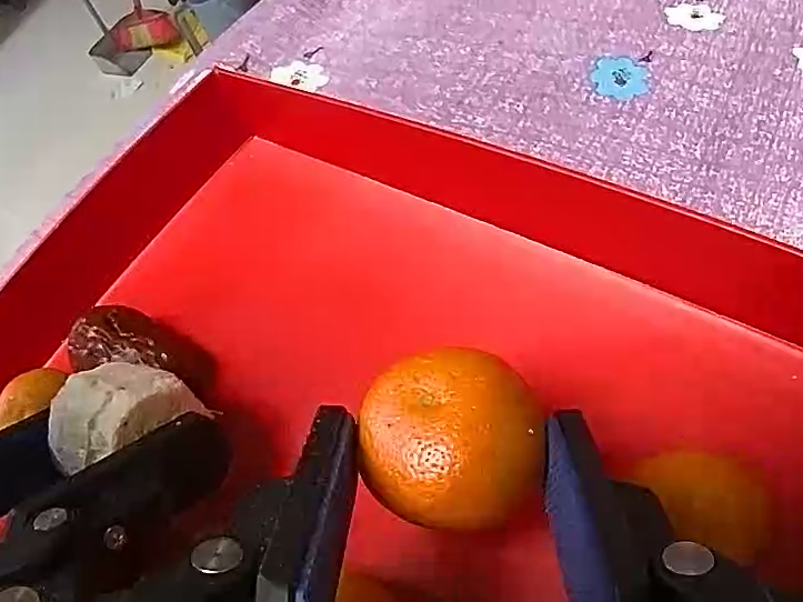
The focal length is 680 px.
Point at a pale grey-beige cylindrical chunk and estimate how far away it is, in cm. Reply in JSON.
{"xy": [116, 410], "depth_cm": 13.1}
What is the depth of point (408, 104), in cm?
23.8
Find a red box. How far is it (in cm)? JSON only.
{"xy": [564, 193], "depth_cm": 15.6}
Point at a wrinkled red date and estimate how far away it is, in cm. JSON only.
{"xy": [131, 338], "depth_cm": 17.3}
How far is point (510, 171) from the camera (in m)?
0.16
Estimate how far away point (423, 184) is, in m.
0.20
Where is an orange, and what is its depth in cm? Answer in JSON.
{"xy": [447, 437], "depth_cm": 10.6}
